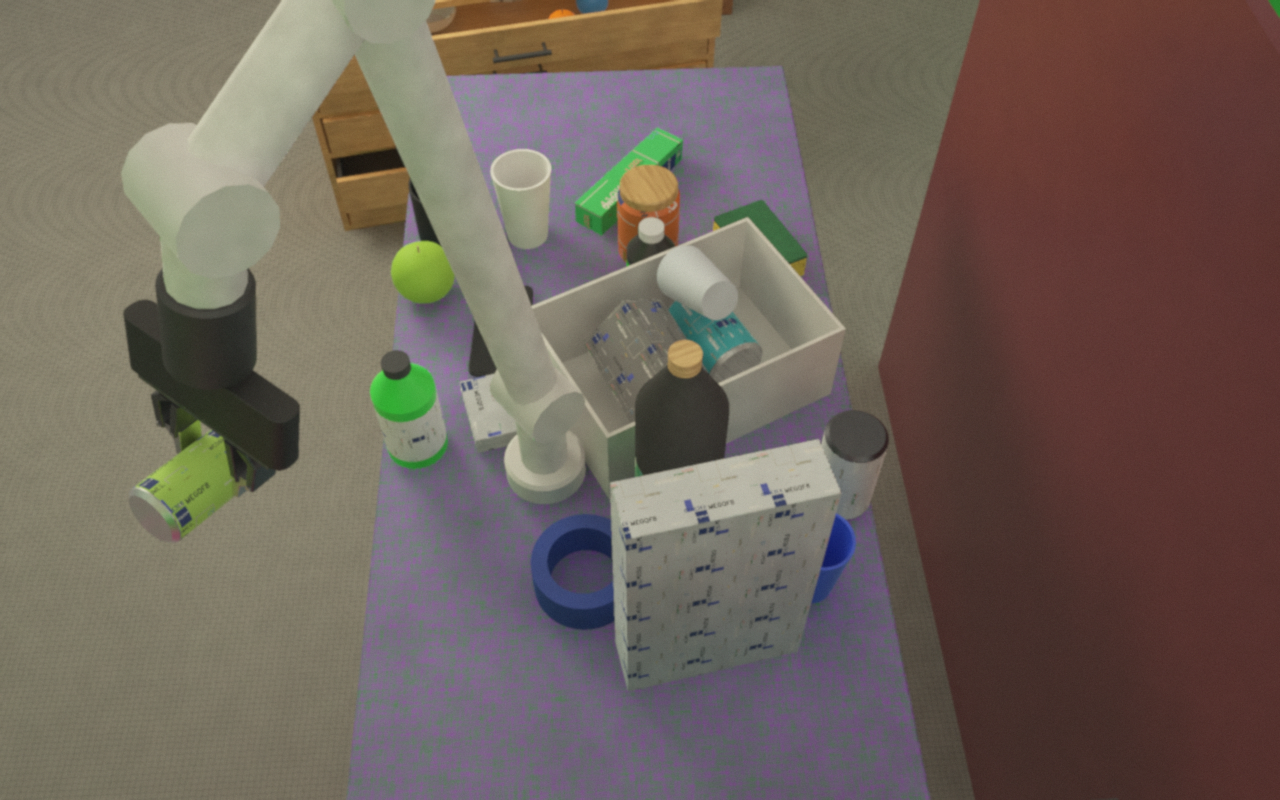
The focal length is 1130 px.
> What distance is the cup at pixel (696, 283) from the camera at? In centimeters, please. Write numbers in words.
one hundred twenty-four centimetres
> Pick the farther one: the spot at pixel (911, 572) or the jar at pixel (647, 202).
the spot at pixel (911, 572)
> Please identify which of the spot at pixel (831, 256) and the spot at pixel (640, 175) is nearest the camera.
the spot at pixel (640, 175)
> Can you tell how far the spot at pixel (188, 266) is from the camera? In centimeters, please. Write numbers in words.
sixty-eight centimetres
> How much distance separates the camera from the spot at pixel (1190, 173)? In centimeters, please. Write numbers in words.
one hundred nine centimetres
> Depth-wise, the spot at pixel (598, 549) or the spot at pixel (667, 139): which comes first?
the spot at pixel (598, 549)
